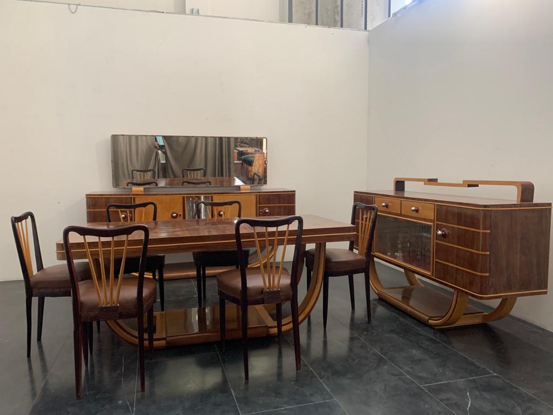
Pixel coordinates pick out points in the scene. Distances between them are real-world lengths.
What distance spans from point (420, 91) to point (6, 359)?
426 cm

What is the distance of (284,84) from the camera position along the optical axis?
5168 mm

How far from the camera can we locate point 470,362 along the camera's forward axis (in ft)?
8.54

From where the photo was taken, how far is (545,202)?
9.94ft

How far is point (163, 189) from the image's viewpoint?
485 cm

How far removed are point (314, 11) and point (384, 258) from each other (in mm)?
3747

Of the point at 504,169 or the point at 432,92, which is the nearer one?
the point at 504,169

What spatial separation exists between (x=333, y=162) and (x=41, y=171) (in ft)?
11.1

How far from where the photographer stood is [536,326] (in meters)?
3.16

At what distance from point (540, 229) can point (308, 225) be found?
151 cm

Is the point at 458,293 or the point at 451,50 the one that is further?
the point at 451,50

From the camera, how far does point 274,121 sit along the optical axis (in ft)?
17.0

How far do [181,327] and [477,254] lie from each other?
2030 mm

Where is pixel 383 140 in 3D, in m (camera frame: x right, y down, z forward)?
(1.32, -0.82, 5.15)

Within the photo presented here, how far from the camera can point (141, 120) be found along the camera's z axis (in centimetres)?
475

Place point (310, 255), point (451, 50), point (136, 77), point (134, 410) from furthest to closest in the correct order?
point (136, 77)
point (451, 50)
point (310, 255)
point (134, 410)

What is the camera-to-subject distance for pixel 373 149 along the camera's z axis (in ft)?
17.7

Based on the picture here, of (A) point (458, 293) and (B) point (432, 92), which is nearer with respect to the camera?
(A) point (458, 293)

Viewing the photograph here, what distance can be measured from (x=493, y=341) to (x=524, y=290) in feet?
1.46

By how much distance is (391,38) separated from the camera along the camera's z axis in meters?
4.92

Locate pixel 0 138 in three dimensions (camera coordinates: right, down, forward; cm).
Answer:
(-288, -72, 437)

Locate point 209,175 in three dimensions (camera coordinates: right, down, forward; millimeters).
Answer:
(-783, -371, 4930)

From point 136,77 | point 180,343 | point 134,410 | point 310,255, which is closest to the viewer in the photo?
point 134,410
